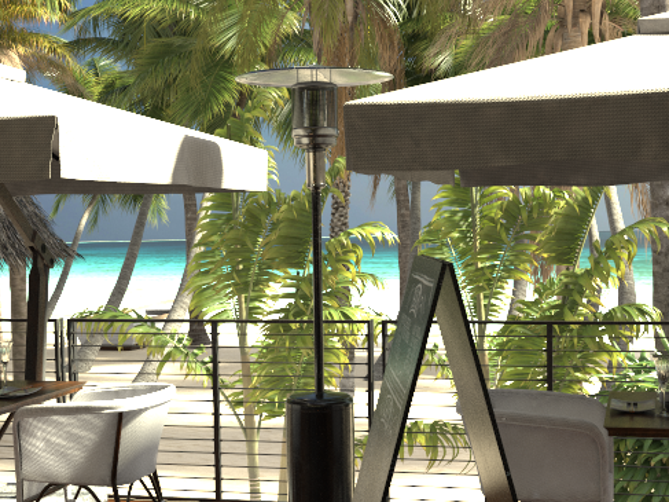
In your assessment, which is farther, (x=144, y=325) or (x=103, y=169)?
(x=144, y=325)

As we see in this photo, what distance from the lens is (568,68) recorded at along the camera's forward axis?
411cm

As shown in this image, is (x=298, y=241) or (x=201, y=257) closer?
(x=298, y=241)

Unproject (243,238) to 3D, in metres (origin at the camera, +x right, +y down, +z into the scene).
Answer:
(-0.88, -0.12, 11.87)

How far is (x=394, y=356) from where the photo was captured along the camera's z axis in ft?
12.0

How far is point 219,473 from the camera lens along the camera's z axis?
646 centimetres

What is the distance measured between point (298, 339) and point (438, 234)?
10.5ft

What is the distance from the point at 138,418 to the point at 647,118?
2.51 meters

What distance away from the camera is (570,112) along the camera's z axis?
3.71 meters

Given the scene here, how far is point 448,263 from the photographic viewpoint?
3.10 metres

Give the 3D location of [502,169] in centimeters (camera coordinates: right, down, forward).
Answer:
(84, -40, 614)

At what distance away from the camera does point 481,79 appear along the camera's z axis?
13.3ft

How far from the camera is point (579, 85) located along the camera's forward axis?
150 inches

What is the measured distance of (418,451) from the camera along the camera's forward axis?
61.2 ft

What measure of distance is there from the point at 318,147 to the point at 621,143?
196cm

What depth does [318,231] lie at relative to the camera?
5.44 m

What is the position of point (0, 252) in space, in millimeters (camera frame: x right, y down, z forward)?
(-4977, 25, 18207)

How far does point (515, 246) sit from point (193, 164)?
7001 millimetres

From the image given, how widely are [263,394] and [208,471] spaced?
656cm

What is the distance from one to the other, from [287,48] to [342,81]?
2523 cm

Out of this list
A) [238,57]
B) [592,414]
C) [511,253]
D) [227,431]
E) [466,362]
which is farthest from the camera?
[238,57]

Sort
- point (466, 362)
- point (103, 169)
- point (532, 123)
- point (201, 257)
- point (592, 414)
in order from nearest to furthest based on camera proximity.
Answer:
1. point (466, 362)
2. point (532, 123)
3. point (103, 169)
4. point (592, 414)
5. point (201, 257)
